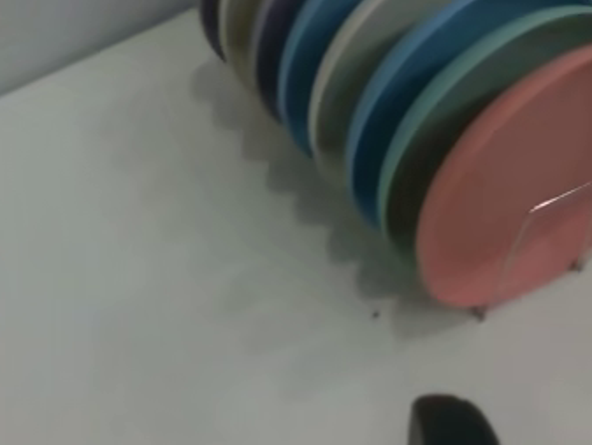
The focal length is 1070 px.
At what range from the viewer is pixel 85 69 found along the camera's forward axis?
79.5cm

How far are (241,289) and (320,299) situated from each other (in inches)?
1.98

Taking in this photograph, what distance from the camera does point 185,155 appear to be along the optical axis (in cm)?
74.0

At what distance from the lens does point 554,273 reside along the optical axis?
65.8cm

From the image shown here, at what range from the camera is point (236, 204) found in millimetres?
713

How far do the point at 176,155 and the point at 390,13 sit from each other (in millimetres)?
246

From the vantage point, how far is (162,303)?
0.661 m

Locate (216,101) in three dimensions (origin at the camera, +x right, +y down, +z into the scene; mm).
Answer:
(-57, -88, 776)

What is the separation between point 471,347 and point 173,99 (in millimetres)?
284

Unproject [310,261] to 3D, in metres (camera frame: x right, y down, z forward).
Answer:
(0.009, 0.025, 0.686)

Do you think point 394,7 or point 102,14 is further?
point 102,14

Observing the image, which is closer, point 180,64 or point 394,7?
point 394,7

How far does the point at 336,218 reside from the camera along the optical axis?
27.99 inches

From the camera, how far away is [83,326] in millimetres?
647

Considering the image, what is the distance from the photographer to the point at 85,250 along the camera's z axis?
683mm

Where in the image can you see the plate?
(548, 143)

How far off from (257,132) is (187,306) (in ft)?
0.516
